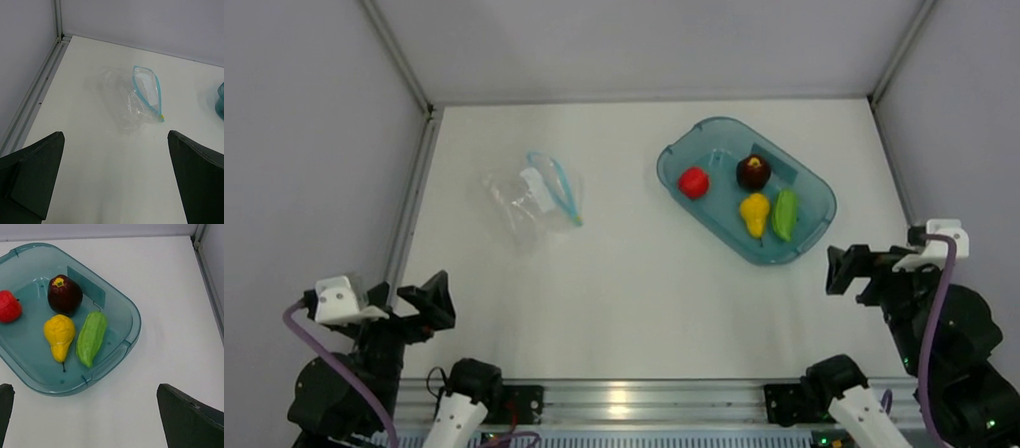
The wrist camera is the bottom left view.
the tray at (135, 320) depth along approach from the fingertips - 0.251 m
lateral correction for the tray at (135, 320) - right
